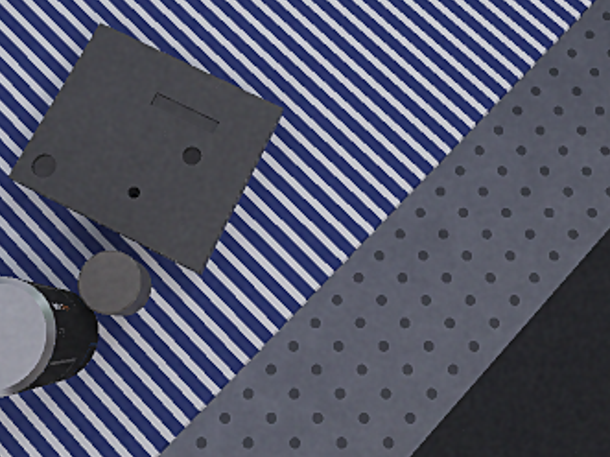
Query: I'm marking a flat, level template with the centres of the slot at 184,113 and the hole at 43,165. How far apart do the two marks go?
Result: about 113 millimetres
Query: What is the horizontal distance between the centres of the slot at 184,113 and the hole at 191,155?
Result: about 35 millimetres
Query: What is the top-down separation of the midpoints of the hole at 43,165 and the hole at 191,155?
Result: about 111 millimetres
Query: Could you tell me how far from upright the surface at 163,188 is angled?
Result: about 90 degrees
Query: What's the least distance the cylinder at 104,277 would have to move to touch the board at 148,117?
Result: about 12 millimetres
